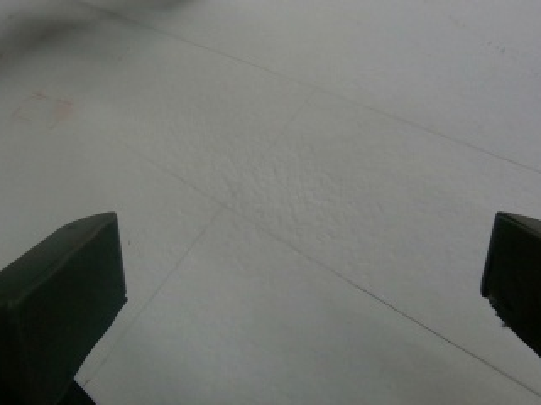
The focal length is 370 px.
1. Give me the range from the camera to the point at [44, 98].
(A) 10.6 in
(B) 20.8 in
(A) 10.6 in
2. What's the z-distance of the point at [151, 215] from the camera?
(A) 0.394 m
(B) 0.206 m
(B) 0.206 m
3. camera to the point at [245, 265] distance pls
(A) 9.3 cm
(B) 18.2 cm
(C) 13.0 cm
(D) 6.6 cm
(B) 18.2 cm
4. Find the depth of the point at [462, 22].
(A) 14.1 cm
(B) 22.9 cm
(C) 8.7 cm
(B) 22.9 cm
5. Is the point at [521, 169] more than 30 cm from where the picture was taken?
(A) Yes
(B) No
(B) No
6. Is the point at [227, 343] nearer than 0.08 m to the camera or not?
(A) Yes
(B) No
(B) No
